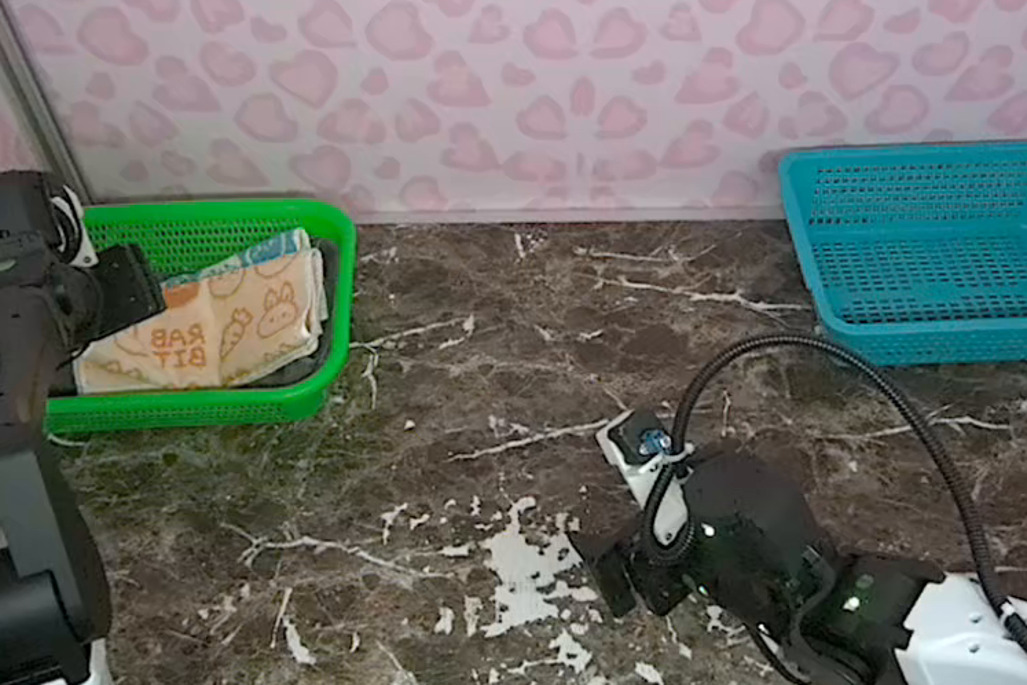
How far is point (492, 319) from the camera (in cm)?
113.6
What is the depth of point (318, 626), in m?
0.92
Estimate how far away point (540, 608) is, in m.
0.92
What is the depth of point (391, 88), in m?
1.13
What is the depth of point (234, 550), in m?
0.96
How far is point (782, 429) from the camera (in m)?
1.04
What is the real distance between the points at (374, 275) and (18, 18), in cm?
45.0
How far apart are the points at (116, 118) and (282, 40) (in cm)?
22.8
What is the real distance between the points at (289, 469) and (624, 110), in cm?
53.4
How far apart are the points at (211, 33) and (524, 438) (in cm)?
53.2
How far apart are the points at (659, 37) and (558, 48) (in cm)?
10.7
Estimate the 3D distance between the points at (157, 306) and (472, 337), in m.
0.35
